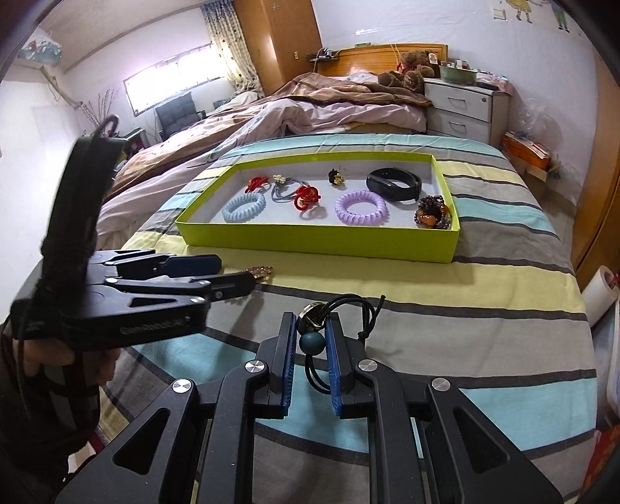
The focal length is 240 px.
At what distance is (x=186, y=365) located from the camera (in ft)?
0.491

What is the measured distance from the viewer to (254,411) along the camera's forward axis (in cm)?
6.6

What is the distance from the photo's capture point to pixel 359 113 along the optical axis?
0.891 metres

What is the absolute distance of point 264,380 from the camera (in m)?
0.075

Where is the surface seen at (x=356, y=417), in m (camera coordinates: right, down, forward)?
(0.016, 0.053, 0.067)

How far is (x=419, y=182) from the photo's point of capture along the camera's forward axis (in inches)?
8.83

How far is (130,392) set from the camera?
5.26 inches

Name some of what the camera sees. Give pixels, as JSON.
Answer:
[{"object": "black corded hair tie", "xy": [350, 306]}]

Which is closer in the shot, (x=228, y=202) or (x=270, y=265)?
(x=270, y=265)

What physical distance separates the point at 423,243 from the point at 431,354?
0.266 ft

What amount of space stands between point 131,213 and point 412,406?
2.726 ft

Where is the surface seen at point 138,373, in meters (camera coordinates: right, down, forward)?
(-0.144, 0.096, 0.147)

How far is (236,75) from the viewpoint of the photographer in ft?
7.029

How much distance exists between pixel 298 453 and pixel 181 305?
10.2 centimetres

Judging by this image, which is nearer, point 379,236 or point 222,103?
point 379,236

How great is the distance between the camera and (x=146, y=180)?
0.663 m

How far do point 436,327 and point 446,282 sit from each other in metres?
0.040

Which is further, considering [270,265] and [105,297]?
[270,265]
